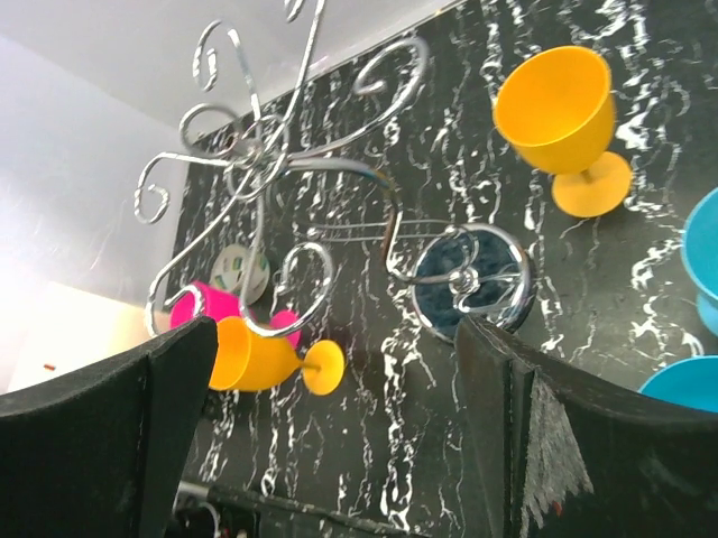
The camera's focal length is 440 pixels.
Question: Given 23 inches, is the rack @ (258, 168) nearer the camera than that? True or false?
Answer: True

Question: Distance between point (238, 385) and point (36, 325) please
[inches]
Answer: 15.0

